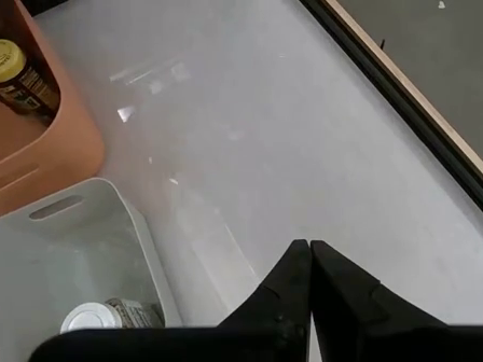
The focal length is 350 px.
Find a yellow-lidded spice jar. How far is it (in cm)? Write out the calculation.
Pixel: (3, 66)
Edges: (4, 98), (33, 66)
Apparent size = √((33 − 4)² + (98 − 66)²) = 43 px
Real size ≈ 4.9 cm
Distance = focal length × real size / apparent size = 350 × 4.9 / 43 = 39.9 cm
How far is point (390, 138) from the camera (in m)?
0.441
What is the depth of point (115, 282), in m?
0.392
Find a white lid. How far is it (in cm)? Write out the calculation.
Pixel: (94, 316)
Edges: (65, 318), (117, 314)
Apparent size = √((117 − 65)² + (318 − 314)²) = 52 px
Real size ≈ 4.0 cm
Distance = focal length × real size / apparent size = 350 × 4.0 / 52 = 26.9 cm
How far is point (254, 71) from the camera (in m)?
0.484
